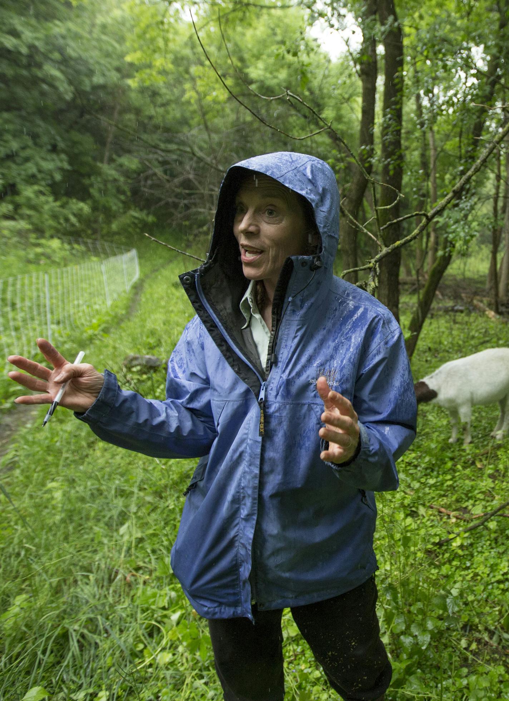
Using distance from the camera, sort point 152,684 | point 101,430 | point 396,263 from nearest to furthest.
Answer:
point 101,430
point 152,684
point 396,263

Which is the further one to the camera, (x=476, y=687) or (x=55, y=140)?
(x=55, y=140)

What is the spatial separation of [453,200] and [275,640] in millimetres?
2365

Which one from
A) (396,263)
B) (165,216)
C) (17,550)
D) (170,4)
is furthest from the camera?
(165,216)

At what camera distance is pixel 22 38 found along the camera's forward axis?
586 inches

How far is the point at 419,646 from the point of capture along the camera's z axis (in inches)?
86.0

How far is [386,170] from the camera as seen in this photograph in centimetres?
481

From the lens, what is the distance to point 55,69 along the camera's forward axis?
54.7ft

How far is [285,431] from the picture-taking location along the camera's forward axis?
1.42 meters

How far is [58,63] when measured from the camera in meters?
17.2

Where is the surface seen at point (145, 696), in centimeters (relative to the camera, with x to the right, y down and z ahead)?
(-54, 171, 228)

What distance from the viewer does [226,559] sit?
1.48 metres

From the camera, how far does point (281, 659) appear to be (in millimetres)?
1711

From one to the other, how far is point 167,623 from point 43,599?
0.72 metres

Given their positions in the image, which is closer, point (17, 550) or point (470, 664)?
point (470, 664)

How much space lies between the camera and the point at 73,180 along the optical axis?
840 inches

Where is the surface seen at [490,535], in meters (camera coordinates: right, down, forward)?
(1.53, 1.20, 2.99)

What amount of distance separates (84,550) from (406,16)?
776 cm

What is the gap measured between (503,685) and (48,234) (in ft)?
56.7

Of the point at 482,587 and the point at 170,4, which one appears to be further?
the point at 170,4

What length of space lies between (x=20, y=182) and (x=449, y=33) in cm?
1564

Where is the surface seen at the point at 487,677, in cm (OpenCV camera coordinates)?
(101, 142, 201)

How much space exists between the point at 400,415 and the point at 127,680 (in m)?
1.93
